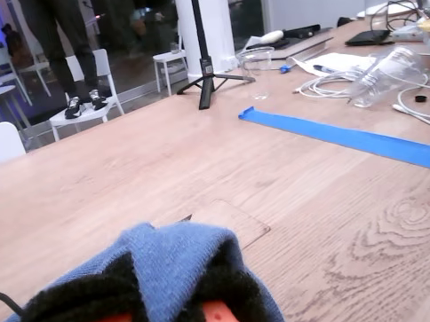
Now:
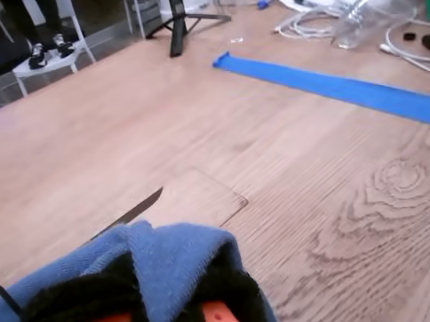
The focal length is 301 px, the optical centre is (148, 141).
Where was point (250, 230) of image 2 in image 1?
[272, 251]
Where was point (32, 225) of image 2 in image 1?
[74, 240]
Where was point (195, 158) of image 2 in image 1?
[222, 191]
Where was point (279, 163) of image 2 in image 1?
[299, 198]
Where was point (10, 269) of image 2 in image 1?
[52, 276]
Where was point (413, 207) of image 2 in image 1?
[421, 236]
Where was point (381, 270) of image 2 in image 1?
[391, 287]
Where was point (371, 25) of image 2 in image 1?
[384, 88]
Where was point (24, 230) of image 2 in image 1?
[67, 243]
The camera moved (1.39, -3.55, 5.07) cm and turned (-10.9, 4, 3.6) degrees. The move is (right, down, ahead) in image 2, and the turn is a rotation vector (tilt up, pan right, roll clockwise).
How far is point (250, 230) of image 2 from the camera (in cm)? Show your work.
Match in image 1: (272, 251)
Lens distortion: small
Without the rotation = (272, 251) rotated by (10.9, -4, -3.6) degrees = (247, 181)
Disparity in y = 181 − 230 = -49 px
Pixels from centre = 181 − 141 = 40 px
Depth = (focal length × move down − pixels from centre × move ahead) ÷ disparity = (301 × (-3.55) − 40 × 5.07) ÷ (-49) = (-1068.55 − 202.8) ÷ (-49) = -1271.35 ÷ (-49) = 25.9 cm
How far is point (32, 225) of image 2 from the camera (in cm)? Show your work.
Match in image 1: (74, 240)
Lens distortion: small
Without the rotation = (74, 240) rotated by (10.9, -4, -3.6) degrees = (60, 186)
Disparity in y = 186 − 225 = -39 px
Pixels from centre = 186 − 141 = 45 px
Depth = (focal length × move down − pixels from centre × move ahead) ÷ disparity = (301 × (-3.55) − 45 × 5.07) ÷ (-39) = (-1068.55 − 228.15) ÷ (-39) = -1296.7 ÷ (-39) = 33.2 cm
